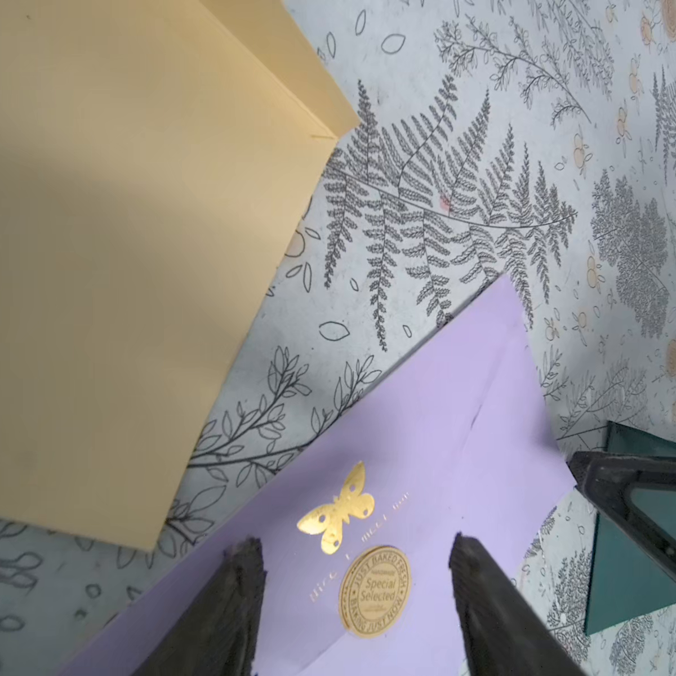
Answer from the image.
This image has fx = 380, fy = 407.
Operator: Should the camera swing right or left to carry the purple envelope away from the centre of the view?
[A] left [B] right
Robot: [A]
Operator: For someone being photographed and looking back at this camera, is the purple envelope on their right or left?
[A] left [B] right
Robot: [A]
